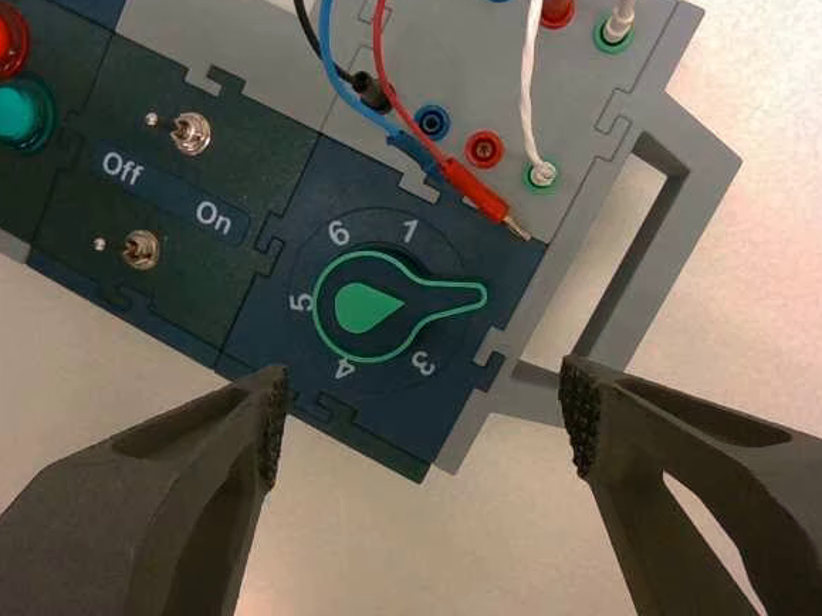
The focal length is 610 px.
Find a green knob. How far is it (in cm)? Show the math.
Position in the image: (379, 307)
Endpoints: (378, 362), (408, 269)
Size in pixels = sqrt((408 - 378)**2 + (362 - 269)**2) = 98 px
Real size ~ 3.5 cm
Distance from the camera = focal length * real size / size in pixels = 610 * 3.5 / 98 = 21.8 cm
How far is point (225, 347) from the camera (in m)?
0.248
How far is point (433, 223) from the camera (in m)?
0.231
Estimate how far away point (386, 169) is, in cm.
23.1
